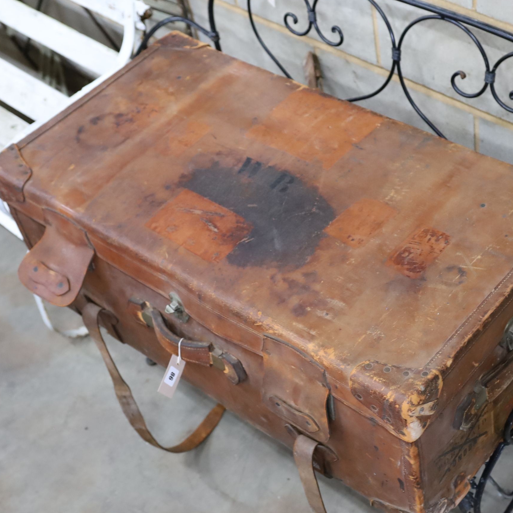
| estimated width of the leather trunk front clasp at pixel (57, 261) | 0.1 meters |
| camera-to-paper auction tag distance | 1.8 meters |
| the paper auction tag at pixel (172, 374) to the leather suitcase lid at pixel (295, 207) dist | 0.3 meters |
